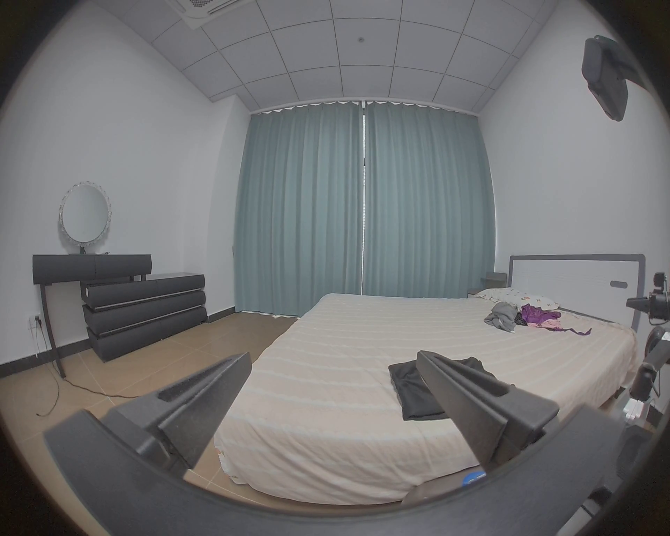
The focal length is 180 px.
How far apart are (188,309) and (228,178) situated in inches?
63.02

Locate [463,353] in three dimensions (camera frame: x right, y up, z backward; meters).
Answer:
(0.481, -0.317, -0.547)

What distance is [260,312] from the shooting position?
2.231m

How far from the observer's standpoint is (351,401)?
1.183 feet

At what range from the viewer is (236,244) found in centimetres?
218.0

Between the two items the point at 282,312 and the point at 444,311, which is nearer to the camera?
the point at 444,311

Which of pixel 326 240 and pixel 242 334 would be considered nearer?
pixel 242 334

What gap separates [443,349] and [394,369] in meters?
0.267

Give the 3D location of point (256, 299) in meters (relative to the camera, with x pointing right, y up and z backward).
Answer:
(-1.003, -0.406, -2.203)

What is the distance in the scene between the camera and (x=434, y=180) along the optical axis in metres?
1.827

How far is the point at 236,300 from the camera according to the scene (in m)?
2.227

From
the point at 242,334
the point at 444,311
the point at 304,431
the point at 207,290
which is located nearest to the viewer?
the point at 304,431

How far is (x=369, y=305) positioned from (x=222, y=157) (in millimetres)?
2304

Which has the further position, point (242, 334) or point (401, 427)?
point (242, 334)

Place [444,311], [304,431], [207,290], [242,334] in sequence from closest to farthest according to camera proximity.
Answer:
1. [304,431]
2. [444,311]
3. [242,334]
4. [207,290]

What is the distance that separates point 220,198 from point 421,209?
2327mm

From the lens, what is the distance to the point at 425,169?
1.836 metres

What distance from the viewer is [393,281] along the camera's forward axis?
76.98 inches

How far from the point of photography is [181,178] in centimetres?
156.3

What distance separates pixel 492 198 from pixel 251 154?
10.577 feet

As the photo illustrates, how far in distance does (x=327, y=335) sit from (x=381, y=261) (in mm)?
1382

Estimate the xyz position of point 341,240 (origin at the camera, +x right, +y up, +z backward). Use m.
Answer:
(0.077, 0.314, -2.003)

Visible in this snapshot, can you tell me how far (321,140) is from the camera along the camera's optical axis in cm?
197.1
